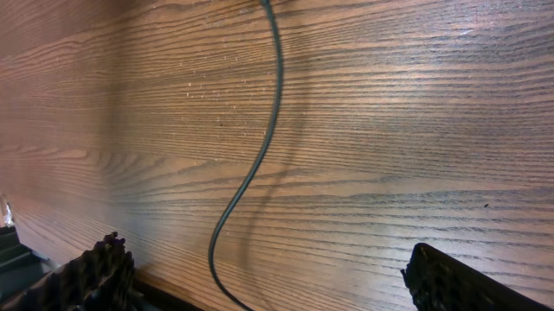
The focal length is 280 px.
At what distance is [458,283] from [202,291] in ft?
1.14

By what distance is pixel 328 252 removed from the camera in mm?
244

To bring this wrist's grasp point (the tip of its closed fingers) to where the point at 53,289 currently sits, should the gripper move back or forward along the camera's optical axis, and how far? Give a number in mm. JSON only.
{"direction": "back", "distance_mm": 30}

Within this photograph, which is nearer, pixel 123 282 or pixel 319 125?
pixel 123 282

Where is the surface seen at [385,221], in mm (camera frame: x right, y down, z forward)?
(84, 51, 211)

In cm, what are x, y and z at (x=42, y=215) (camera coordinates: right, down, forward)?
(-49.6, 13.2, 59.6)

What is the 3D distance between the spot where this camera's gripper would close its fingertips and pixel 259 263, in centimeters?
21.2

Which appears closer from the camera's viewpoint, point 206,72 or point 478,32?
point 478,32

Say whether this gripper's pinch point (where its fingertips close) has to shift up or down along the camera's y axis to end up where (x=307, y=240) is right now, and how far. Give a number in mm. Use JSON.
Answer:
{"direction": "down", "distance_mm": 43}

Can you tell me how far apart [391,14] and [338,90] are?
5.8cm

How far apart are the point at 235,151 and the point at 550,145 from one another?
224 millimetres

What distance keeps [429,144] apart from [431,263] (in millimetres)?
126

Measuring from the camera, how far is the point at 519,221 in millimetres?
168

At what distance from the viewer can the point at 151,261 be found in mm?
402

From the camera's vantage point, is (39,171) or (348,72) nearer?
(348,72)

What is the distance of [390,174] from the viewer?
0.20 meters

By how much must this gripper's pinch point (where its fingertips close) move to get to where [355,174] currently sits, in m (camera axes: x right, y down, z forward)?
(0.062, -0.019, 0.120)

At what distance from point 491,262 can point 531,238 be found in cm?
2.8

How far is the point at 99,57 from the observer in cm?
35.5

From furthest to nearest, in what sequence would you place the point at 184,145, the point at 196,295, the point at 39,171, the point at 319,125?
the point at 39,171 > the point at 196,295 > the point at 184,145 > the point at 319,125

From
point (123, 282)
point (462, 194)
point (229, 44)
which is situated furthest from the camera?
point (229, 44)

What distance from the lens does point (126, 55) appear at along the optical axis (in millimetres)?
325

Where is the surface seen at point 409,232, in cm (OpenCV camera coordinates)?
(9.9, 5.7, 20.4)

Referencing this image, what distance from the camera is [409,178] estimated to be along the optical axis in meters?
0.20

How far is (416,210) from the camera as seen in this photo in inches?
7.78

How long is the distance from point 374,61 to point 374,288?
178 millimetres

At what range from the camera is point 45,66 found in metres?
0.44
